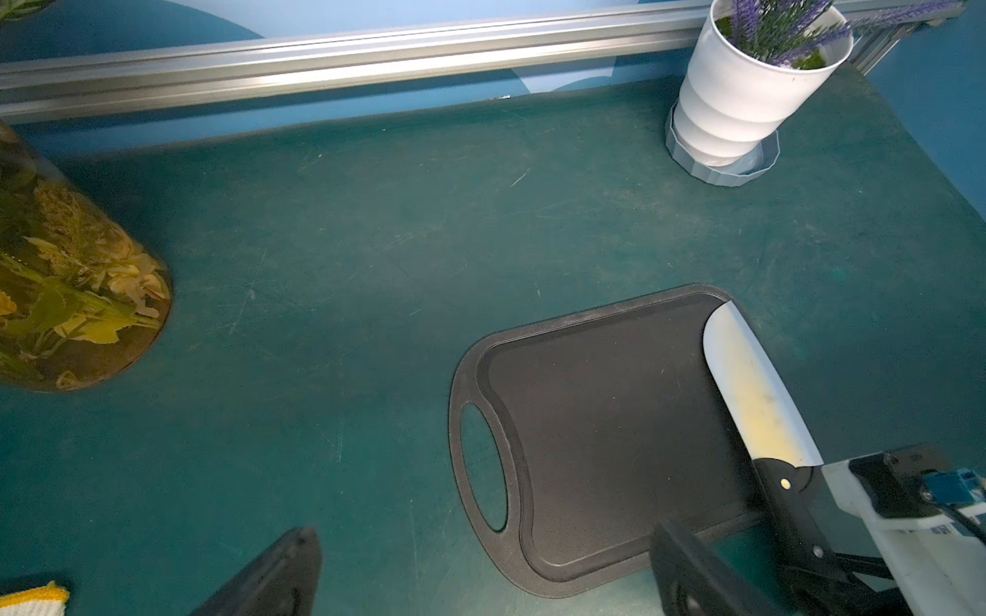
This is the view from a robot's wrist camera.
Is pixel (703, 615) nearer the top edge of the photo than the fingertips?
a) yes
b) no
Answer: b
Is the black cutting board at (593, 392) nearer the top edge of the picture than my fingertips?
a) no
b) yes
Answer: b
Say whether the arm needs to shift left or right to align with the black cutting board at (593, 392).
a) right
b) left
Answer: a
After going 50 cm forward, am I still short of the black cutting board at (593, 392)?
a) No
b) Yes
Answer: a
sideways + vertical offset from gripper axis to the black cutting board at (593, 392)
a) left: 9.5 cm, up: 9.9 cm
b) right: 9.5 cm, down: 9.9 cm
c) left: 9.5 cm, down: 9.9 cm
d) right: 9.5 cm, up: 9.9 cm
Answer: b
